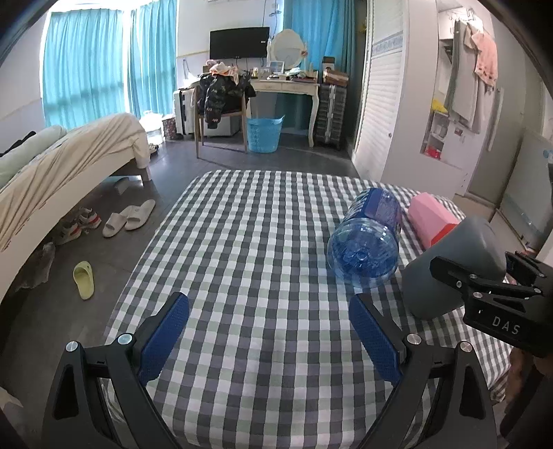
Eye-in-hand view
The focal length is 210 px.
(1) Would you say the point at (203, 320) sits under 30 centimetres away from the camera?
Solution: yep
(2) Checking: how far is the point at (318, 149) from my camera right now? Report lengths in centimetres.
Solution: 204.0 centimetres
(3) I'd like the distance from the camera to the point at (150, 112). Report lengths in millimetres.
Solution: 2277 millimetres
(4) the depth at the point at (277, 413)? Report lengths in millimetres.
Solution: 111 millimetres
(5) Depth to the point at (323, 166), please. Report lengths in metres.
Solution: 1.725 metres
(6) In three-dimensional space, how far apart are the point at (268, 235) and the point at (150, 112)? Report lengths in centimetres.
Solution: 316.2 centimetres
